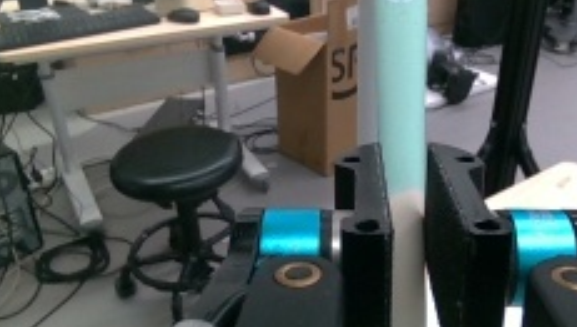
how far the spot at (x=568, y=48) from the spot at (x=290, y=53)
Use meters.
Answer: approx 2.45 meters
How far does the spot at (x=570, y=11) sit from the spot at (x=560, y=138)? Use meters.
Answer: It's about 1.60 meters.
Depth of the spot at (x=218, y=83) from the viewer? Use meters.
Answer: About 2.10 meters from the camera.
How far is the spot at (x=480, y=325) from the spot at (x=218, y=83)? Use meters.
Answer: Roughly 2.07 meters.
